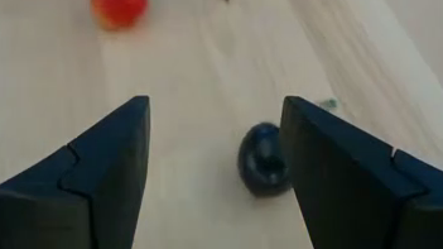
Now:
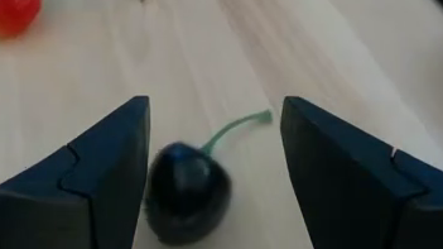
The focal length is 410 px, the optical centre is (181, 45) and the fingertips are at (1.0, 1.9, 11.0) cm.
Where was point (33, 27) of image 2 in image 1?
[141, 22]
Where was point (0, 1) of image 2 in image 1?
[118, 1]
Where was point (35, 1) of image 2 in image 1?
[143, 1]
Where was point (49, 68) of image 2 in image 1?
[155, 58]
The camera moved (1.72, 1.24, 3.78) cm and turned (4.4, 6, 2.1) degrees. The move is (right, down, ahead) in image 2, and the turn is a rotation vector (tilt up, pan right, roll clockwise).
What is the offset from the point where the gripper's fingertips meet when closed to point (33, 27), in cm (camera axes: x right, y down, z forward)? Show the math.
In image 1: (141, 22)
Lens distortion: small
With the camera's turn undone = (141, 22) rotated by (-4.4, -6, -2.1) degrees = (97, 56)
Disparity in x = 97 - 33 = 64 px
Pixels from centre = 97 - 181 = -84 px
Depth = (focal length * move right - pixels from centre * move ahead) / disparity = (410 * 1.72 - (-84) * 3.78) / 64 = (705.2 - (-317.52)) / 64 = 1022.72 / 64 = 16.0 cm
Right of the camera = (x - centre x) * depth / focal length = (33 - 181) * 16.0 / 410 = -5.8 cm
Down from the camera = (y - centre y) * depth / focal length = (27 - 45) * 16.0 / 410 = -0.7 cm
Offset = (right, down, depth) - fingertips = (-5.8, -0.7, 16.0) - (1.0, 1.9, 11.0) = (-6.8, -2.6, 5.0) cm
Would closing now pinch that exact spot? no
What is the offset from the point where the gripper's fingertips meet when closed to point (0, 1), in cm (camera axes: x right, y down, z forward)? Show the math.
In image 1: (118, 1)
Lens distortion: small
With the camera's turn undone = (118, 1) rotated by (-4.4, -6, -2.1) degrees = (73, 35)
Disparity in x = 73 - 0 = 73 px
Pixels from centre = 73 - 181 = -108 px
Depth = (focal length * move right - pixels from centre * move ahead) / disparity = (410 * 1.72 - (-108) * 3.78) / 73 = (705.2 - (-408.24)) / 73 = 1113.44 / 73 = 15.3 cm
Right of the camera = (x - centre x) * depth / focal length = (0 - 181) * 15.3 / 410 = -6.8 cm
Down from the camera = (y - centre y) * depth / focal length = (1 - 45) * 15.3 / 410 = -1.6 cm
Offset = (right, down, depth) - fingertips = (-6.8, -1.6, 15.3) - (1.0, 1.9, 11.0) = (-7.8, -3.5, 4.3) cm
Would closing now pinch that exact spot? no
